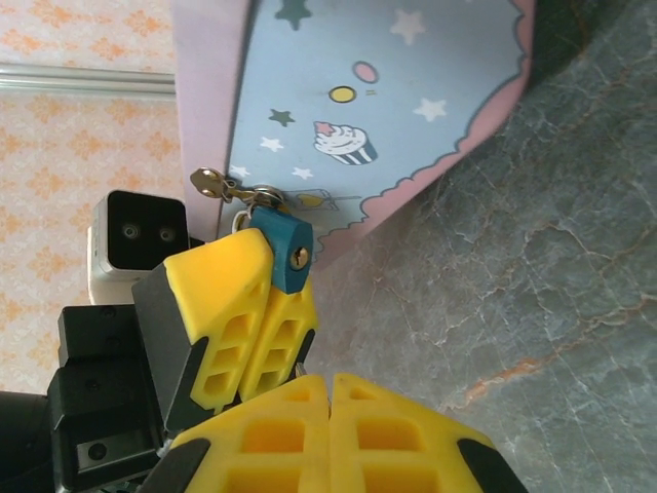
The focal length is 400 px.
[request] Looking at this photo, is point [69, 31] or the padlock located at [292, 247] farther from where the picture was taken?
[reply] point [69, 31]
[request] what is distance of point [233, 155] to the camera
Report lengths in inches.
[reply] 4.8 inches
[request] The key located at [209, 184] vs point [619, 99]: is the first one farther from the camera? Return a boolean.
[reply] true
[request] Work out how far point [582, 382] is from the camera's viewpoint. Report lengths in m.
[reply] 0.132 metres
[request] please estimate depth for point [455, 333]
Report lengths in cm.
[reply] 19.5 centimetres
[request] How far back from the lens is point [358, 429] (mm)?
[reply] 69 millimetres
